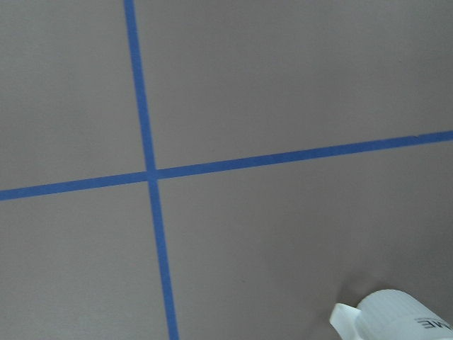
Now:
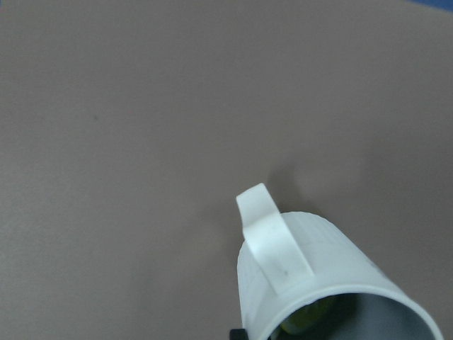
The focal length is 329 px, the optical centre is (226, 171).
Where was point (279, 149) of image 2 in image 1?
[363, 256]
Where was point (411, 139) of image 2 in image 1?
[440, 220]
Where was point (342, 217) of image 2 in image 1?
[417, 282]
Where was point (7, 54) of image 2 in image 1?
[180, 263]
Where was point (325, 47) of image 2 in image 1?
[366, 188]
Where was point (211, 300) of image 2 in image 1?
out of view
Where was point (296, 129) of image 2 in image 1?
[368, 241]
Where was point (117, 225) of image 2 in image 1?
out of view
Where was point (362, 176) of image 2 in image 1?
[420, 253]
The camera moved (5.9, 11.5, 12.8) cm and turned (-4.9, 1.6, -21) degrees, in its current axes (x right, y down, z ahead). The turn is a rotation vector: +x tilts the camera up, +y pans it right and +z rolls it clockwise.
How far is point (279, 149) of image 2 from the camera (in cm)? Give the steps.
Same point in image 1: (363, 256)
Lens distortion: small
Without the rotation = (363, 256) rotated by (4.9, -1.6, 21) degrees = (316, 267)
Shift in y = 267 − 149 = 118 px
Pixels from centre = 267 − 171 = 96 px
Depth = (focal length × move down − pixels from centre × move ahead) / shift = (329 × 11.5 − 96 × 12.8) / 118 = (3783.5 − 1228.8) / 118 = 2554.7 / 118 = 21.6 cm
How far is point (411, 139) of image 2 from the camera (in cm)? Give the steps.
Same point in image 1: (440, 220)
Lens distortion: small
Without the rotation = (440, 220) rotated by (4.9, -1.6, 21) degrees = (398, 261)
Shift in y = 261 − 139 = 122 px
Pixels from centre = 261 − 171 = 90 px
Depth = (focal length × move down − pixels from centre × move ahead) / shift = (329 × 11.5 − 90 × 12.8) / 122 = (3783.5 − 1152) / 122 = 2631.5 / 122 = 21.6 cm
